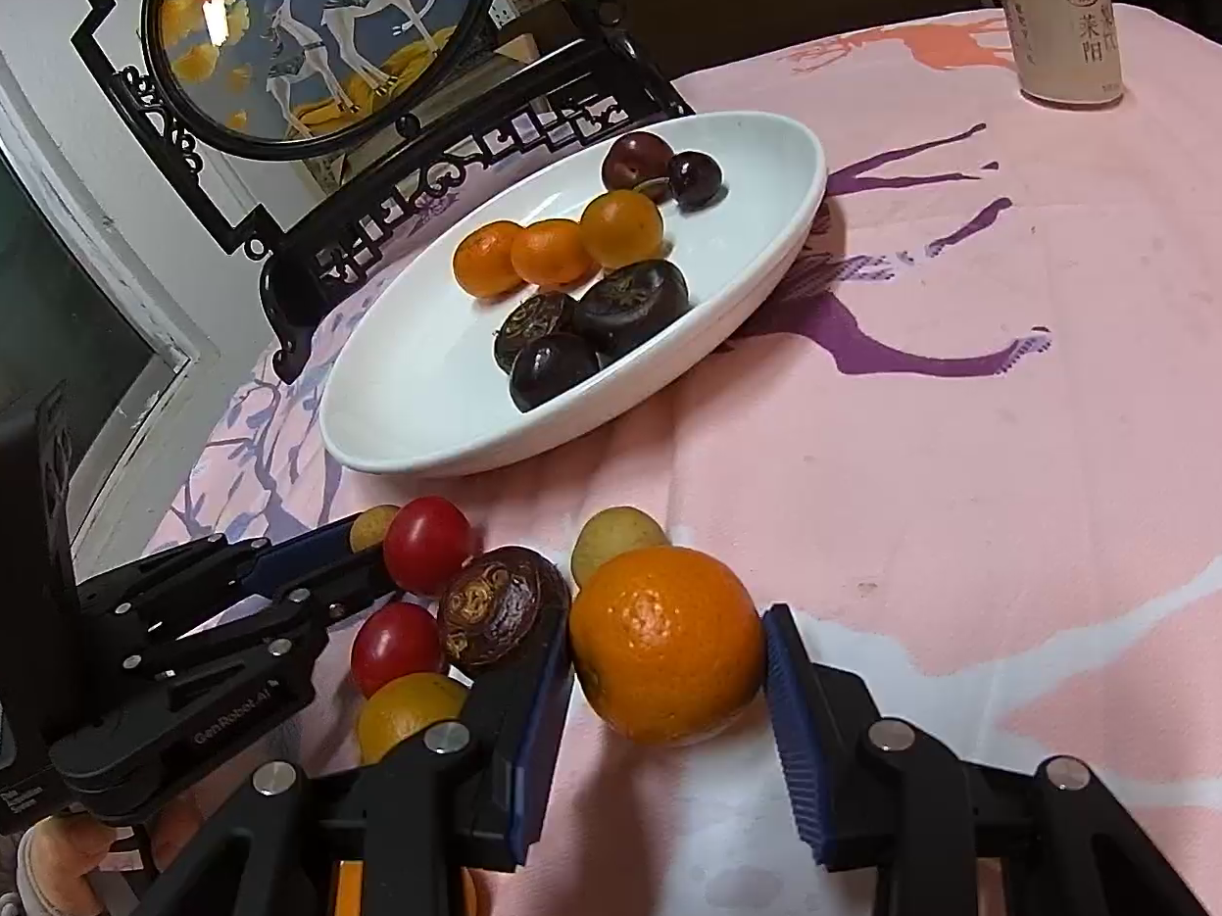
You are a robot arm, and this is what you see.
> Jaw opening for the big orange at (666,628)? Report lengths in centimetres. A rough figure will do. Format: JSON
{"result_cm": 4}
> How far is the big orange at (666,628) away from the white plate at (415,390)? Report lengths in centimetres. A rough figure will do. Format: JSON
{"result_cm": 22}
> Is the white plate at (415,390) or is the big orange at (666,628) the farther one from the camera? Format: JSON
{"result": "white plate"}
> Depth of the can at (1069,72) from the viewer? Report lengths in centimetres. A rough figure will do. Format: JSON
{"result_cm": 21}
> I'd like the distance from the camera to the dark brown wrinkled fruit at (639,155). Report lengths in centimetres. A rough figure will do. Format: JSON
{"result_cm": 28}
